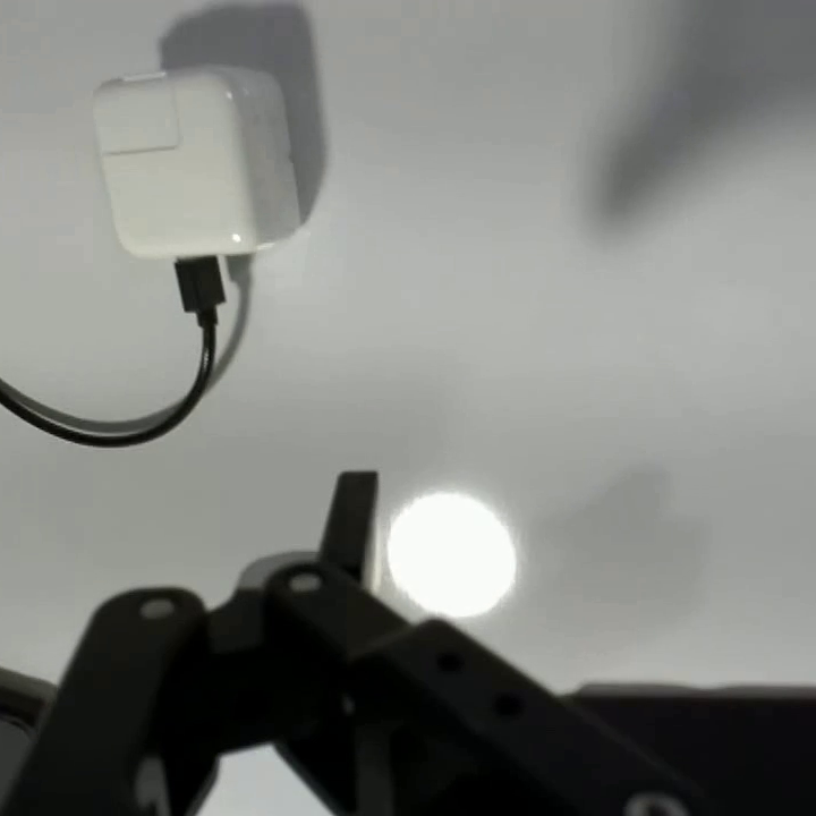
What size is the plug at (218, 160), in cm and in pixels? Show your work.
Real size ≈ 4.9 cm
Opposite edges: (103, 176), (289, 151)
Apparent size = √((289 − 103)² + (176 − 151)²) = 188 px
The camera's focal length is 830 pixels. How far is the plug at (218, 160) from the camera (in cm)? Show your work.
Distance from the camera = focal length × real size / apparent size = 830 × 4.9 / 188 = 21.6 cm
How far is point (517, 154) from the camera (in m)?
0.210
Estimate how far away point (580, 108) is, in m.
0.202
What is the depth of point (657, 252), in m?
0.207
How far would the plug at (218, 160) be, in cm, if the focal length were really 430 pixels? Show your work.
Distance from the camera = focal length × real size / apparent size = 430 × 4.9 / 188 = 11.2 cm
